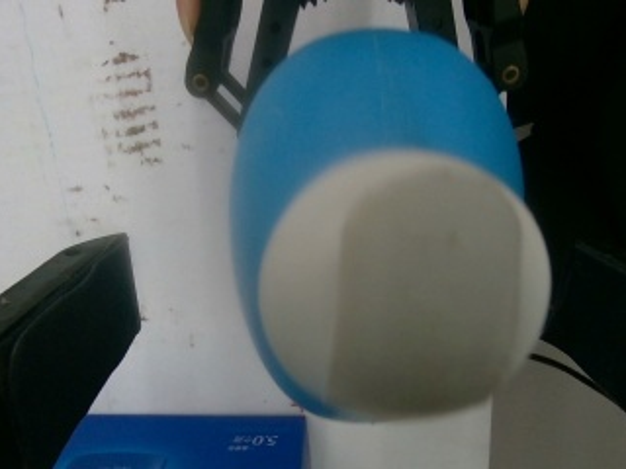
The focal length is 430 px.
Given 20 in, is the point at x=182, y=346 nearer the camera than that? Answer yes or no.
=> Yes
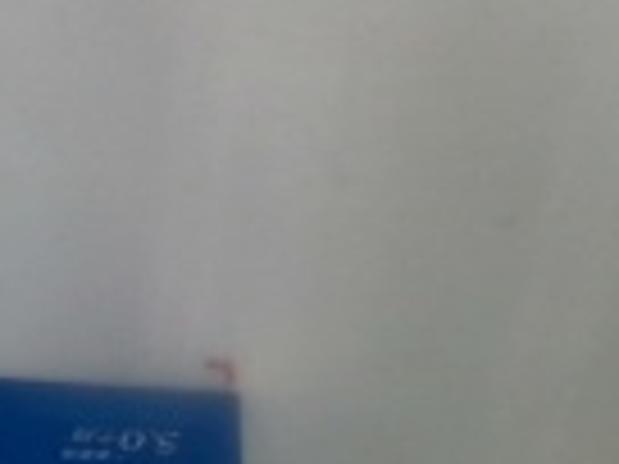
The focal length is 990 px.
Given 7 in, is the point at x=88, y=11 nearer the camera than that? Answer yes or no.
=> No
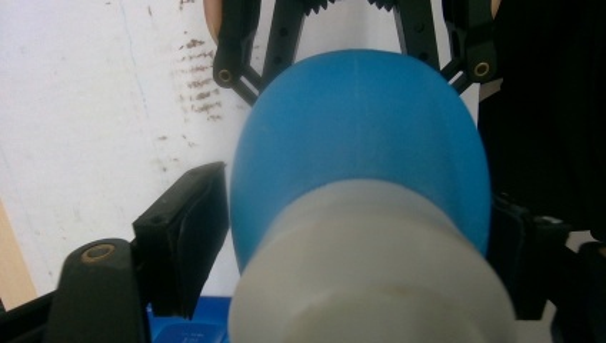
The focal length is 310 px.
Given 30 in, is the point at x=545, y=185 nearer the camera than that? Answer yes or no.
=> Yes
